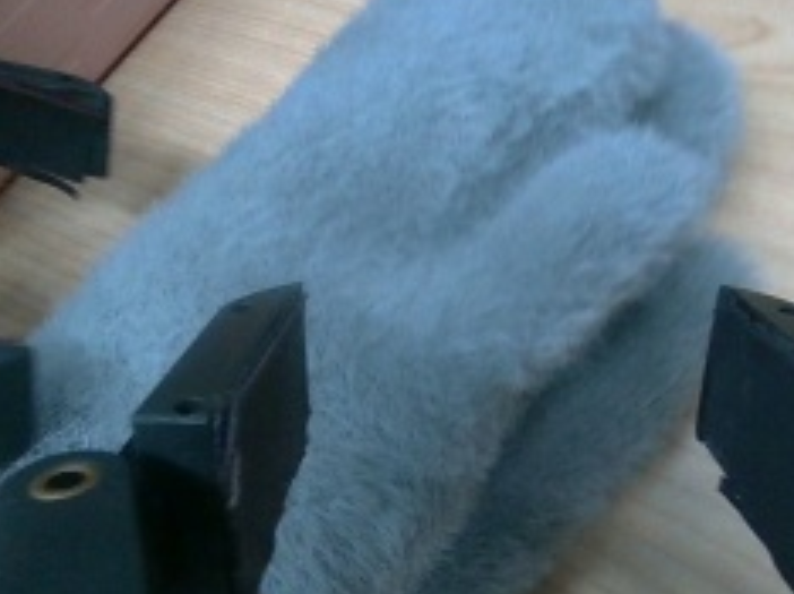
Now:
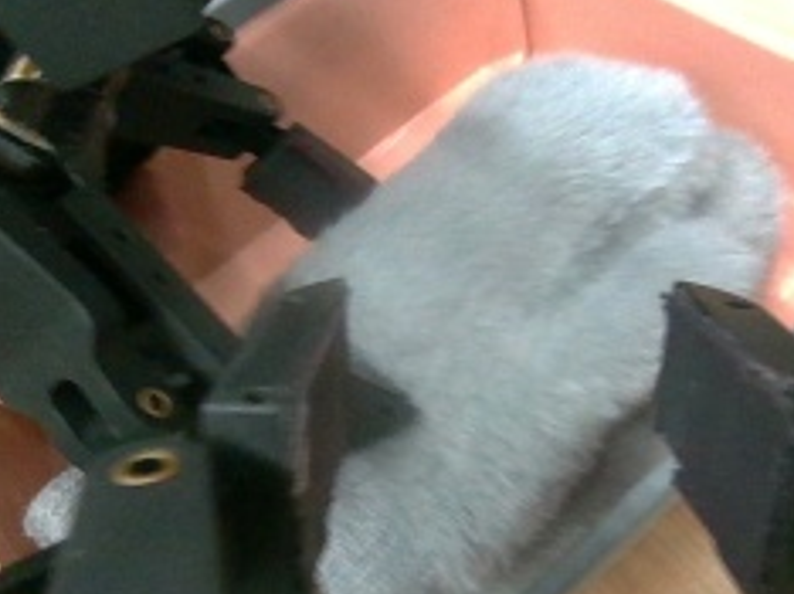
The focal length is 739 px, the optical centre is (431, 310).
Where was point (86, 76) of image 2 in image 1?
moved
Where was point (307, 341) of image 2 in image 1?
on the gripper
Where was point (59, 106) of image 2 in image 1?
moved
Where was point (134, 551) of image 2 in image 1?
on the gripper
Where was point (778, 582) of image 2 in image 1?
on the gripper
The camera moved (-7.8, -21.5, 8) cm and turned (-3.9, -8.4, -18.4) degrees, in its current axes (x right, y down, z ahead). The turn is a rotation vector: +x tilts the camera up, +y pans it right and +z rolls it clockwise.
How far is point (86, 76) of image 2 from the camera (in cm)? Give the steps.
Same point in image 1: it moved, so can't triangulate
Depth by eye ≈ 11.6 cm
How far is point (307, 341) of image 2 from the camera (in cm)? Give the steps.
Same point in image 1: it moves with the camera, so can't triangulate
Depth by eye ≈ 8.7 cm
